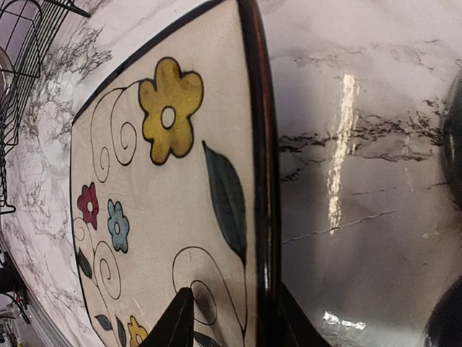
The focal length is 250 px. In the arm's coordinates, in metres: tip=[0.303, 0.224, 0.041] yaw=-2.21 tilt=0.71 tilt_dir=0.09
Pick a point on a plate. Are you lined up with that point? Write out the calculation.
Plate: pixel (166, 195)
Spot straight below the gripper: (227, 297)
Error right in the image ≈ -0.029 m
Error up in the image ≈ 0.042 m
Image right, in the arm's axes = (cos(yaw), sin(yaw)) = (cos(-2.21), sin(-2.21)) = (-0.597, -0.803)
Image up, in the arm's axes = (-sin(yaw), cos(yaw)) = (0.803, -0.597)
Move = error right × image right + error up × image up = -0.029 × (-0.597, -0.803) + 0.042 × (0.803, -0.597) = (0.051, -0.002) m
Goal = tip + move = (0.303, 0.224) + (0.051, -0.002) = (0.354, 0.222) m
Length of the move = √(0.051² + (-0.002)²) = 0.051 m
Lined up (within 0.02 m)? 0.051 ≥ 0.02, so no
